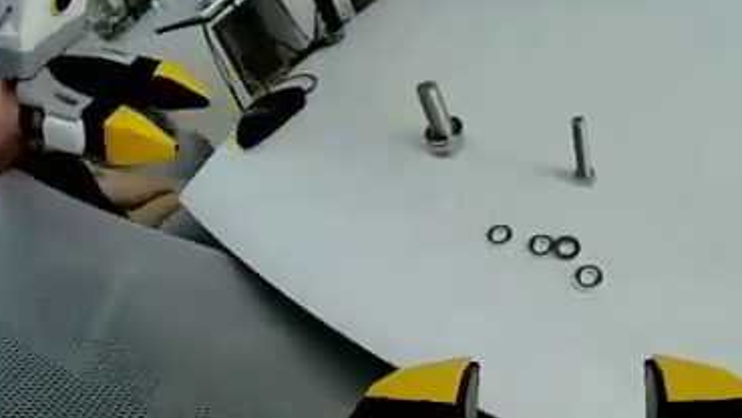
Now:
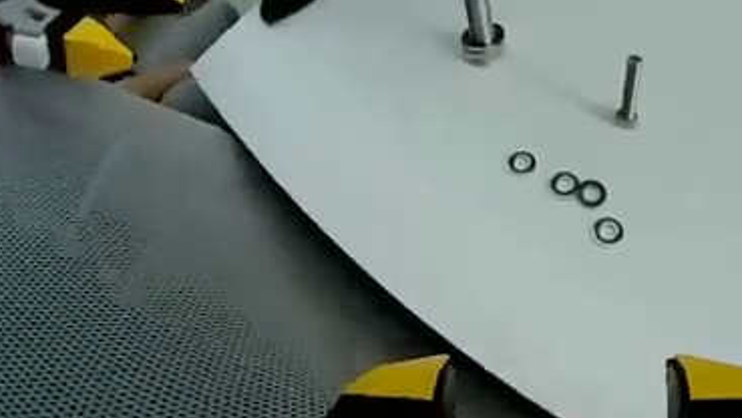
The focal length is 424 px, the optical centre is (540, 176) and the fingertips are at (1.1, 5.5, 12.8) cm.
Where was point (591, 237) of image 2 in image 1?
[573, 284]
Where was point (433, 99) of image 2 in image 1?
[408, 194]
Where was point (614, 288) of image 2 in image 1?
[602, 326]
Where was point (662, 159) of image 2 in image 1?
[627, 205]
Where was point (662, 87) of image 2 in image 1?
[614, 139]
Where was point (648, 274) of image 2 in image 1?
[633, 307]
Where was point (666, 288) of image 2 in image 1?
[651, 315]
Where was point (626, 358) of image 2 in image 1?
[626, 386]
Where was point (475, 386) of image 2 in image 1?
out of view
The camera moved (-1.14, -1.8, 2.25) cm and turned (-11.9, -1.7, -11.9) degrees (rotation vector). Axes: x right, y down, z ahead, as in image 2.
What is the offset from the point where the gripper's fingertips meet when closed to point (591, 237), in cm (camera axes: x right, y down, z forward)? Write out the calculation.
Match in image 1: (573, 284)
Lens distortion: too large to triangulate
Depth ≈ 25.9 cm
Right of the camera = (x − centre x) × depth / focal length = (591 − 540) × 25.9 / 424 = 3.1 cm
Down from the camera = (y − centre y) × depth / focal length = (237 − 176) × 25.9 / 424 = 3.7 cm
From the fingertips = (right, down, depth) − fingertips = (3.1, 3.7, 25.9) − (1.1, 5.5, 12.8) = (2.0, -1.8, 13.1) cm
Between the fingers? no
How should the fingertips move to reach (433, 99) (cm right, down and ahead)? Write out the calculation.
Match in image 1: (408, 194)
Lens distortion: too large to triangulate
Depth ≈ 32.7 cm
Right of the camera ≈ -8.6 cm
Down from the camera ≈ -6.1 cm
From the fingertips = (right, down, depth) − fingertips = (-8.6, -6.1, 32.7) − (1.1, 5.5, 12.8) = (-9.7, -11.6, 19.9) cm
Between the fingers? no
